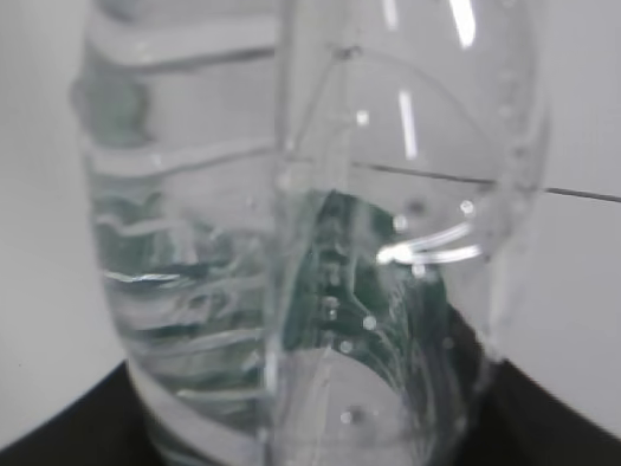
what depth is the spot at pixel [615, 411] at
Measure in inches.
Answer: 12.8
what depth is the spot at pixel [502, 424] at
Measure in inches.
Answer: 3.0
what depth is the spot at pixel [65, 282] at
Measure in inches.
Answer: 12.5
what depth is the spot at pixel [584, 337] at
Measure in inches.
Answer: 13.0
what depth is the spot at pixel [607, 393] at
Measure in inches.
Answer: 12.8
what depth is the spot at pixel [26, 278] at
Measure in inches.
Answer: 11.0
